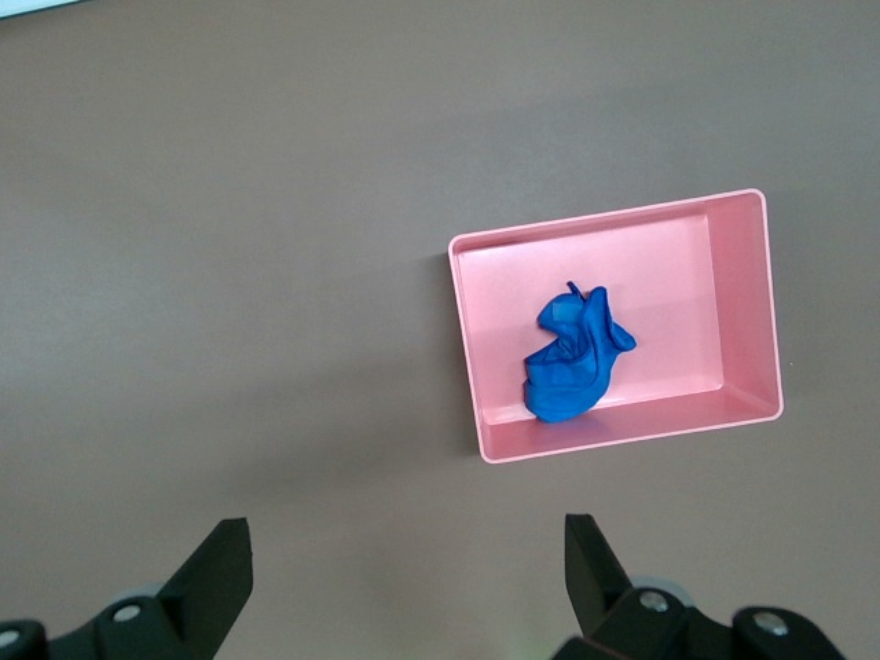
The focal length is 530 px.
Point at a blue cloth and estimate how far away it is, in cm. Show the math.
Location: (569, 371)
Endpoints: (533, 413), (607, 300)
Apparent size = √((607 - 533)² + (413 - 300)²) = 135 px
Actual size ≈ 15.7 cm
Depth = focal length × actual size / apparent size = 530 × 15.7 / 135 = 61.6 cm
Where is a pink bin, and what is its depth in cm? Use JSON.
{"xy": [682, 267], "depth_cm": 62.5}
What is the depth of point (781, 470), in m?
0.657
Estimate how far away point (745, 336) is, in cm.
58.5
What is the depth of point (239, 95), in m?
0.608
